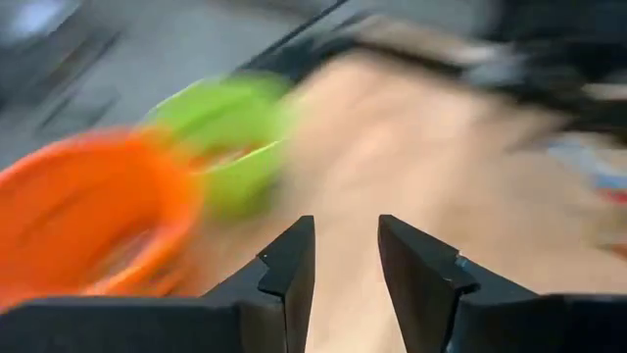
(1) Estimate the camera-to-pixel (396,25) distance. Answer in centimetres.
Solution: 72.6cm.
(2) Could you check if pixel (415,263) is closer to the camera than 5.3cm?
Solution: Nope.
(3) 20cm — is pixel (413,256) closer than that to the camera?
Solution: Yep.
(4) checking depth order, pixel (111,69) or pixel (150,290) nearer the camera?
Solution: Pixel (150,290).
